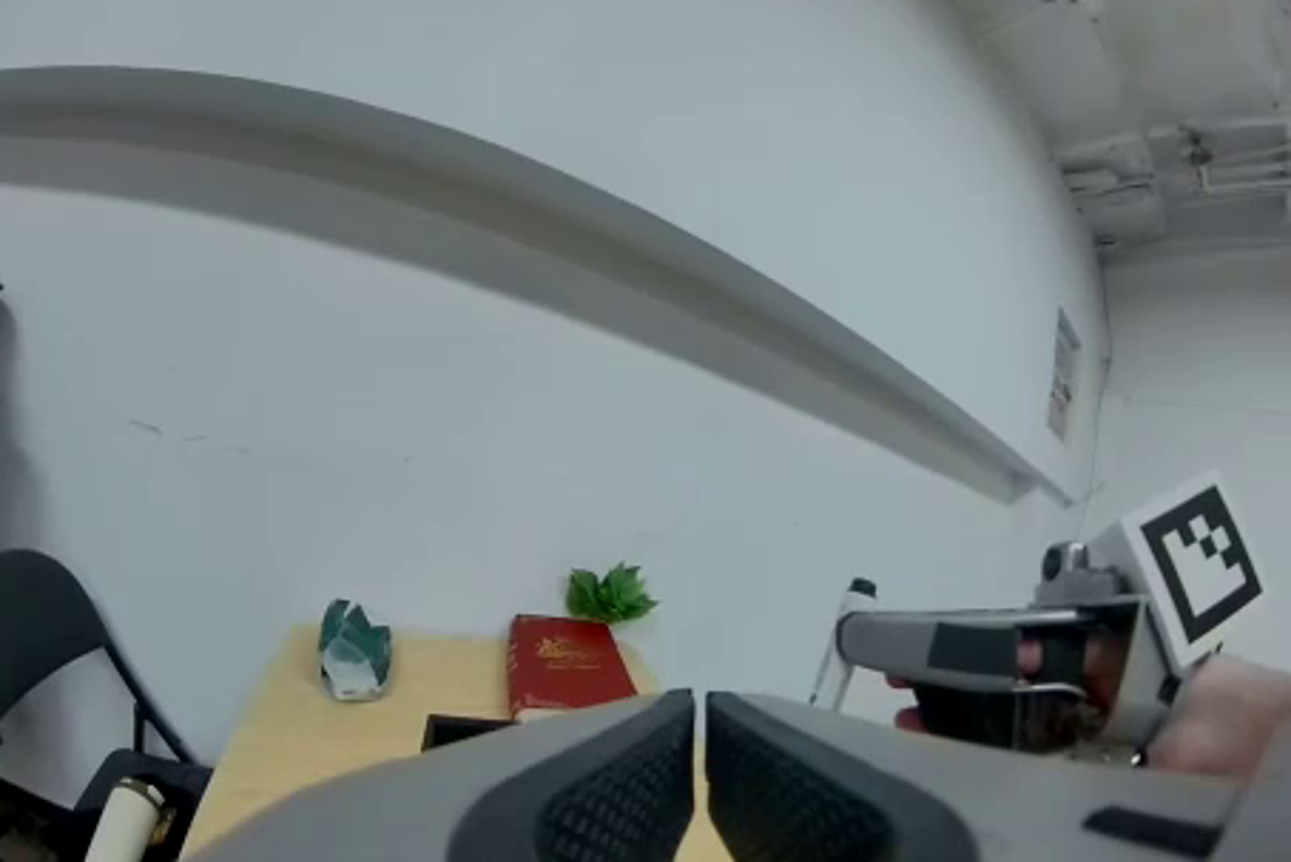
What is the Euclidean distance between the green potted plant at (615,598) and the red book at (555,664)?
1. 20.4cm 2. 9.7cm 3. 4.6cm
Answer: 1.
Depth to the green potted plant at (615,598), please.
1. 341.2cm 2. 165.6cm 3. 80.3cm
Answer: 3.
